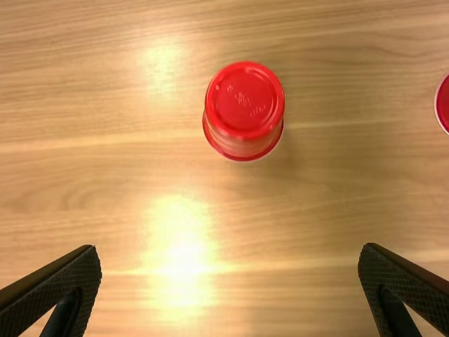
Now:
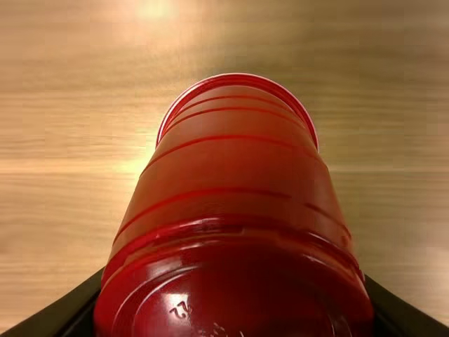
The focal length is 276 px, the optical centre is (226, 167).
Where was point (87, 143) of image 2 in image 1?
[150, 119]
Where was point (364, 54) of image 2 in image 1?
[323, 51]
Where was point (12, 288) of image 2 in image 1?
[85, 238]
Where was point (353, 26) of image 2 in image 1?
[314, 36]
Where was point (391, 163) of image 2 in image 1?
[355, 118]
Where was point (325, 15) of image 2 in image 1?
[296, 31]
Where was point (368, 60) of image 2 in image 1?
[326, 54]
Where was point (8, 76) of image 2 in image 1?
[104, 79]
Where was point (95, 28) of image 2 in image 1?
[160, 48]
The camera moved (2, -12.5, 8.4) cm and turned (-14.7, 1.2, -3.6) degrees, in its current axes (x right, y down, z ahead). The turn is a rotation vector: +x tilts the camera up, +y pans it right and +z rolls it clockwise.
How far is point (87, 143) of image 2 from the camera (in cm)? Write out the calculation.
In image 1: (150, 119)
Lens distortion: small
Without the rotation = (150, 119) rotated by (14.7, -1.2, 3.6) degrees = (143, 35)
Shift in y = 35 - 143 = -108 px
Pixels from centre = 35 - 167 = -132 px
Depth = (focal length * move down - pixels from centre * move ahead) / shift = (276 * (-12.5) - (-132) * 8.4) / (-108) = (-3450 - (-1108.8)) / (-108) = -2341.2 / (-108) = 21.7 cm
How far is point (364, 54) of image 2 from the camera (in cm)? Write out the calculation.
In image 1: (323, 51)
Lens distortion: small
Without the rotation = (323, 51) rotated by (14.7, -1.2, 3.6) degrees = (342, -36)
Shift in y = -36 - 54 = -90 px
Pixels from centre = -36 - 167 = -203 px
Depth = (focal length * move down - pixels from centre * move ahead) / shift = (276 * (-12.5) - (-203) * 8.4) / (-90) = (-3450 - (-1705.2)) / (-90) = -1744.8 / (-90) = 19.4 cm
